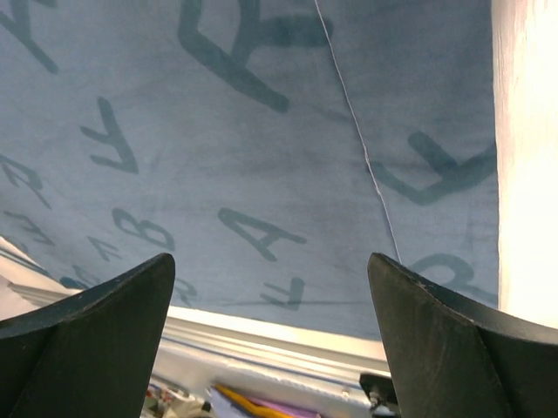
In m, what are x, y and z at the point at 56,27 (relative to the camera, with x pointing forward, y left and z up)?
(0.160, 0.105, 0.087)

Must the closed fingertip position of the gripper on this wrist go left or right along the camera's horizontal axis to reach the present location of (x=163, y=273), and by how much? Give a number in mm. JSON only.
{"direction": "left", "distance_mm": 42}

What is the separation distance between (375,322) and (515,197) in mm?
158

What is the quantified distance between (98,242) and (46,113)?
16.8 centimetres

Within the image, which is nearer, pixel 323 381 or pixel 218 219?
pixel 218 219

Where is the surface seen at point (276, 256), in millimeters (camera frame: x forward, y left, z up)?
(246, 2, -32)

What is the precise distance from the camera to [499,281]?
18.5 centimetres

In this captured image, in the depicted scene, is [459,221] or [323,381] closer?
[459,221]

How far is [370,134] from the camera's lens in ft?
0.47

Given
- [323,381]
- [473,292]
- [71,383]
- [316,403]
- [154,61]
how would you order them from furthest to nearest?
[316,403]
[323,381]
[473,292]
[154,61]
[71,383]

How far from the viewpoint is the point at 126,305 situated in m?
0.10

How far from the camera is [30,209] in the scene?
0.35m

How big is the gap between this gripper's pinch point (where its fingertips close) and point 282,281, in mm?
128

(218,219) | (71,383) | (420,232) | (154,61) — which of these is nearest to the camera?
(71,383)

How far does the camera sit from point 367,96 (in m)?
0.13

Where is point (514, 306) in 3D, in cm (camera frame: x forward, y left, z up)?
(19.6, -13.7, -5.5)

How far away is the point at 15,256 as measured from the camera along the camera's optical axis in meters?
0.53

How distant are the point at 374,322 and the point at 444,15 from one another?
0.22m

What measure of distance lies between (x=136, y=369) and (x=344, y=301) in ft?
0.59

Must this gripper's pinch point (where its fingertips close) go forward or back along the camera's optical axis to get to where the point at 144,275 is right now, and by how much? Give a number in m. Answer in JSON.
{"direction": "back", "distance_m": 0.034}

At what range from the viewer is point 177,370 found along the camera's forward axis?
0.74m

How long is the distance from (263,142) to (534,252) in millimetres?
140

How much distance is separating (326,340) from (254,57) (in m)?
0.28

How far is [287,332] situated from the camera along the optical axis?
1.172ft

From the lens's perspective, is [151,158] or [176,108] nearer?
[176,108]

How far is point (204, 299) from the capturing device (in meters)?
0.36

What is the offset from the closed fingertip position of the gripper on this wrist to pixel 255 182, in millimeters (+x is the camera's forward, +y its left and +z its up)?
(43, 9, 37)
